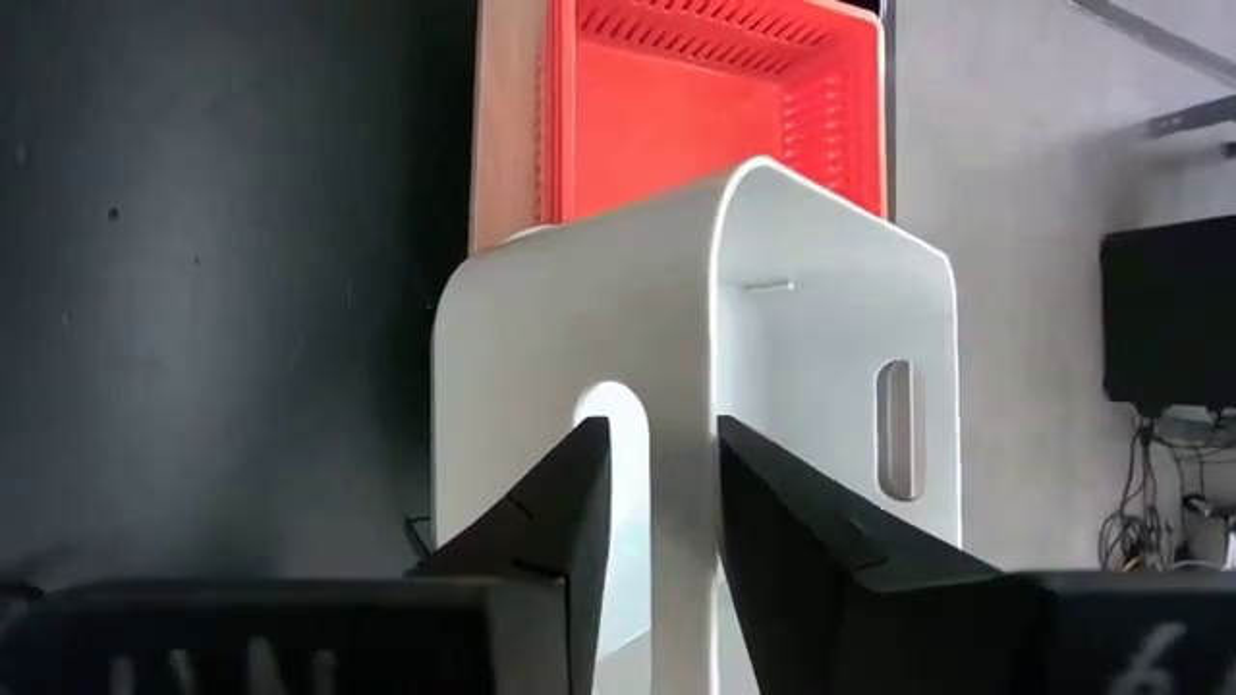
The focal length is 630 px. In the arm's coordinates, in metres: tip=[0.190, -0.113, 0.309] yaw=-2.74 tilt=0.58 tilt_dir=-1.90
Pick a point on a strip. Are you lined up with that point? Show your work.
Strip: at (667, 454)
Where the gripper would land: (674, 456)
Offset right in the picture ≈ -0.004 m
Offset up in the picture ≈ 0.001 m
Picture right, in the arm's axes = (cos(yaw), sin(yaw)) = (cos(-2.74), sin(-2.74)) = (-0.920, -0.391)
Picture up, in the arm's axes = (-sin(yaw), cos(yaw)) = (0.391, -0.920)
Move = offset right × picture right + offset up × picture up = -0.004 × (-0.920, -0.391) + 0.001 × (0.391, -0.920) = (0.004, 0.001) m
Target = tip + move = (0.190, -0.113) + (0.004, 0.001) = (0.194, -0.112) m
Length of the move = √(0.004² + 0.001²) = 0.004 m
Lined up (within 0.02 m)? 0.004 < 0.02, so yes
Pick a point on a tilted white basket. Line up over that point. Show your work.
Tilted white basket: at (812, 329)
Where the gripper would land: (674, 456)
Offset right in the picture ≈ 0.103 m
Offset up in the picture ≈ 0.033 m
Picture right, in the arm's axes = (cos(yaw), sin(yaw)) = (cos(-2.74), sin(-2.74)) = (-0.920, -0.391)
Picture up, in the arm's axes = (-sin(yaw), cos(yaw)) = (0.391, -0.920)
Move = offset right × picture right + offset up × picture up = 0.103 × (-0.920, -0.391) + 0.033 × (0.391, -0.920) = (-0.082, -0.071) m
Target = tip + move = (0.190, -0.113) + (-0.082, -0.071) = (0.108, -0.184) m
Length of the move = √((-0.082)² + (-0.071)²) = 0.108 m
Lined up already (within 0.02 m)? 0.108 ≥ 0.02, so no
